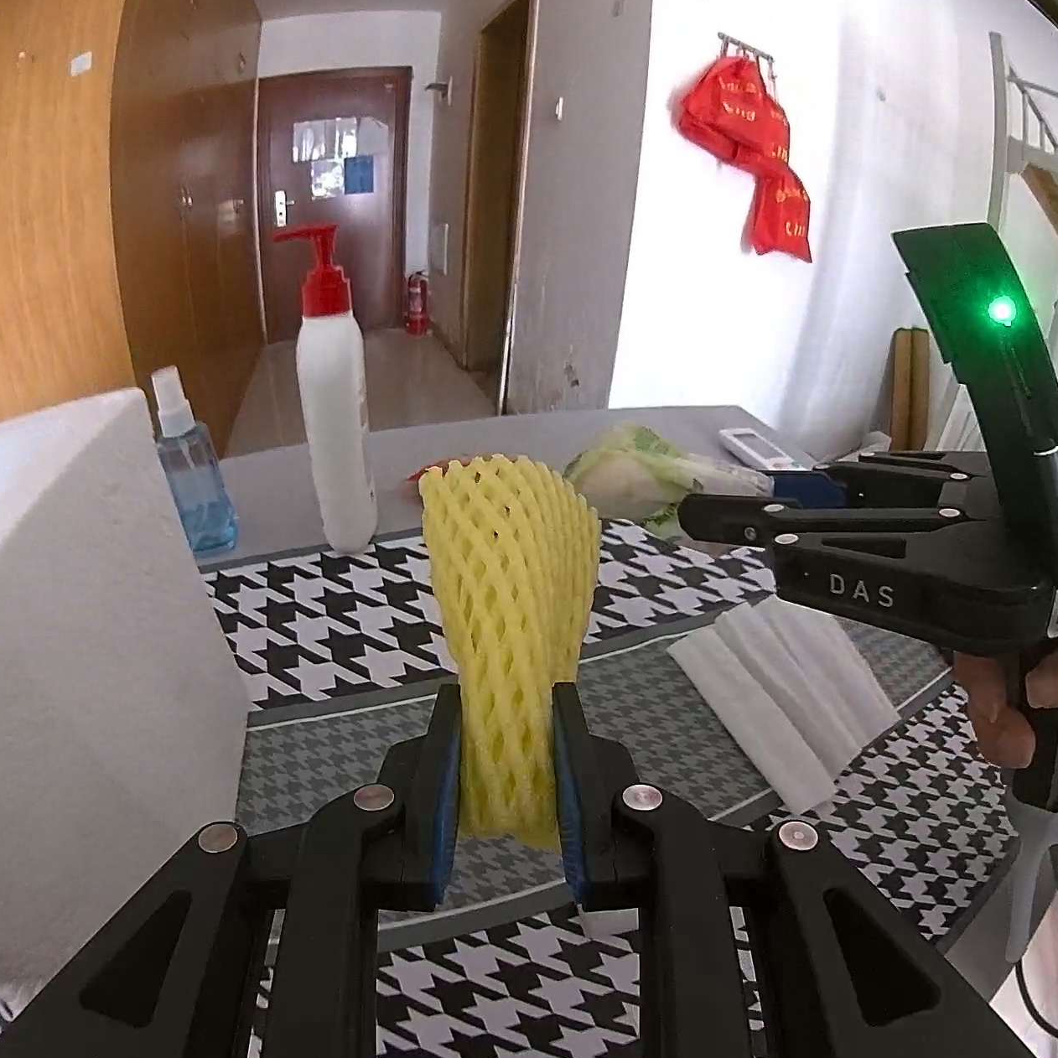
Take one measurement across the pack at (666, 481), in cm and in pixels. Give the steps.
True size ≈ 3.6 cm
Edge pixels: (648, 527), (680, 448)
Size in the image = sqrt((680 - 648)^2 + (527 - 448)^2) = 85 px
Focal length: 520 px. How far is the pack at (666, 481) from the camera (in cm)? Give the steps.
Distance = focal length * true size / size in the image = 520 * 3.6 / 85 = 22.0 cm
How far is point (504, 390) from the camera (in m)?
2.179
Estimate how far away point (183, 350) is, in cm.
138.6
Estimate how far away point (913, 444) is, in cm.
173.4
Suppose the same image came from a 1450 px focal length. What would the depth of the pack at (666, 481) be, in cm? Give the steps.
Distance = focal length * true size / size in the image = 1450 * 3.6 / 85 = 61.4 cm
